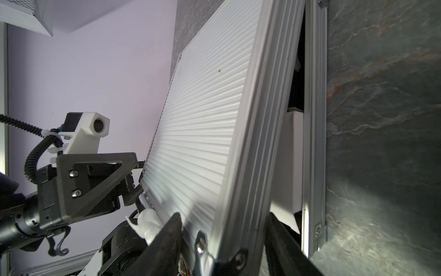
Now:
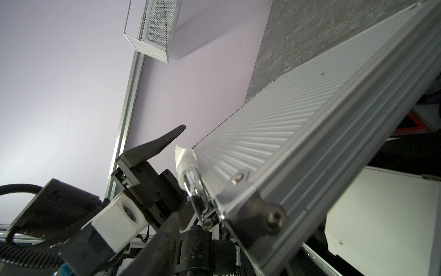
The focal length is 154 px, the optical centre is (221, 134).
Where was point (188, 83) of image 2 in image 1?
[93, 63]
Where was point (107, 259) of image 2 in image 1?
moved
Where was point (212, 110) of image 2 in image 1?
[134, 94]
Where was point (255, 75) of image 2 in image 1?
[174, 50]
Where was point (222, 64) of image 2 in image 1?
[135, 38]
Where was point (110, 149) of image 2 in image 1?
out of view
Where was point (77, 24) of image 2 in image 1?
out of view
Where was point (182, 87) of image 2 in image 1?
[86, 68]
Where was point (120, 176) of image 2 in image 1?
moved
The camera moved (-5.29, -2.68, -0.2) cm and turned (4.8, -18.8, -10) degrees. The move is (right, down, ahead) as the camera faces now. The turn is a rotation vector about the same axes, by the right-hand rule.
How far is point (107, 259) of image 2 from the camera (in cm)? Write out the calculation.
Match in image 1: it moved, so can't triangulate
Estimated depth ≈ 11.7 cm
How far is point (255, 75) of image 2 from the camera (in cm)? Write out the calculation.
Match in image 1: (174, 50)
Lens distortion: small, but non-square pixels can throw off triangulation
Estimated depth ≈ 51.4 cm
